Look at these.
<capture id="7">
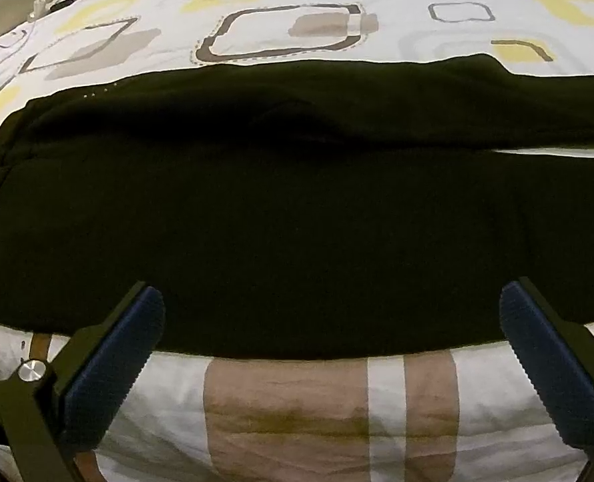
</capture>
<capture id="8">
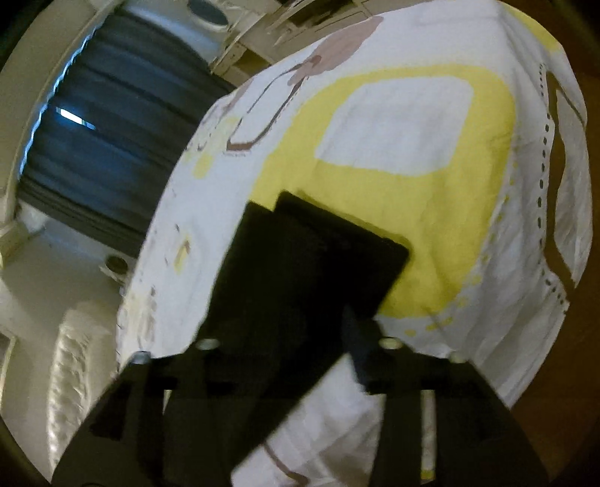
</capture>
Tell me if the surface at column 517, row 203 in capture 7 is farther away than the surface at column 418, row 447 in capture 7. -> Yes
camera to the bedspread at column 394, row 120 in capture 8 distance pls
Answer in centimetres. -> Around 13.2 cm
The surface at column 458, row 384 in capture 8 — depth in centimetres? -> Around 5.0 cm
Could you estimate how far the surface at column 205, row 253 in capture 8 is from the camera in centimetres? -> Around 28.6 cm
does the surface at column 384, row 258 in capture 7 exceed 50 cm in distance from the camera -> No
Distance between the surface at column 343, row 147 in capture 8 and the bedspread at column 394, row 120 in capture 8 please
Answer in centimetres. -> Around 4.4 cm
